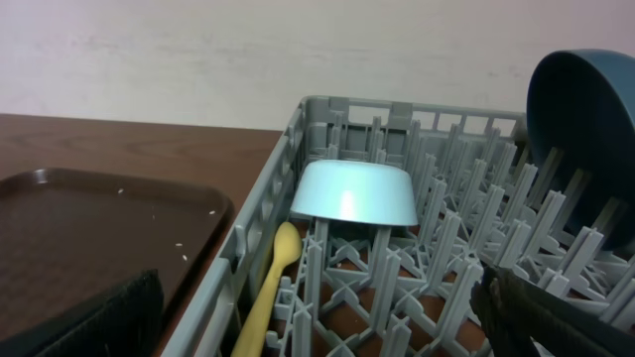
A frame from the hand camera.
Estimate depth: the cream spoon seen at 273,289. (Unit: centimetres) 26.6 centimetres, roughly.
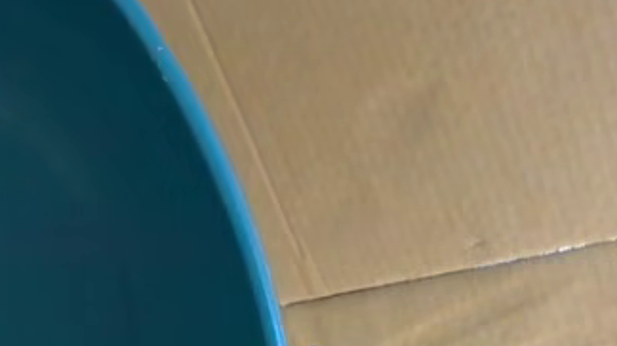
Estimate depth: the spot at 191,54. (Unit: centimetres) 32.1 centimetres, roughly.
